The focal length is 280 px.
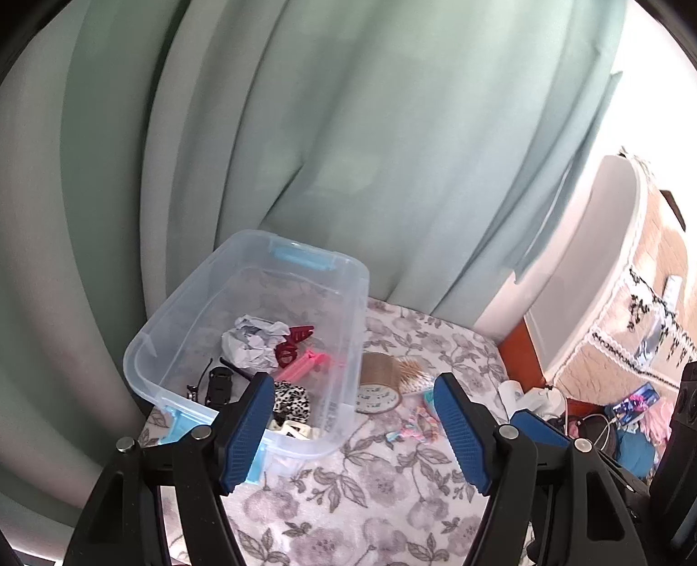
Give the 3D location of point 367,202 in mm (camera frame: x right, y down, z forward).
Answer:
(31, -134, 452)

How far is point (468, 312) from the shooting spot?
0.609 m

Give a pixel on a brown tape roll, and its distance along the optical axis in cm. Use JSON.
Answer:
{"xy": [378, 383], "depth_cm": 34.2}

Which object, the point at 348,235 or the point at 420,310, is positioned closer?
the point at 348,235

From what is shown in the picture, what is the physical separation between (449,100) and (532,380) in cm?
54.2

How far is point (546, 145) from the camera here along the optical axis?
36.2 cm

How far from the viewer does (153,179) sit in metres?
0.250

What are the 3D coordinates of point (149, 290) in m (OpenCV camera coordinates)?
(-0.285, 0.005, 0.325)

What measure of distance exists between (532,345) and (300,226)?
0.535 metres

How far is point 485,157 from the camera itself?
1.260 feet

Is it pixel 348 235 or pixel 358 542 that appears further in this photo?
pixel 348 235

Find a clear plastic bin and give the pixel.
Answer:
[353,283]

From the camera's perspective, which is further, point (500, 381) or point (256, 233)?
point (500, 381)

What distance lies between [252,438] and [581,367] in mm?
595

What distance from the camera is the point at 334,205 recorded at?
456mm

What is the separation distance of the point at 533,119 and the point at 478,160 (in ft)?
0.431

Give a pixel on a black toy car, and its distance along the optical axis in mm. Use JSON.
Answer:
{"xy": [217, 385], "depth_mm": 324}

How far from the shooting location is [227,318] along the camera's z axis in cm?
44.5

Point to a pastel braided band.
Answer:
(419, 424)

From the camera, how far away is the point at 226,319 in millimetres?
444

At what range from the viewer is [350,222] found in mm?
478

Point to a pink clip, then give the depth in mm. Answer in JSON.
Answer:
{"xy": [308, 362], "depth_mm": 412}
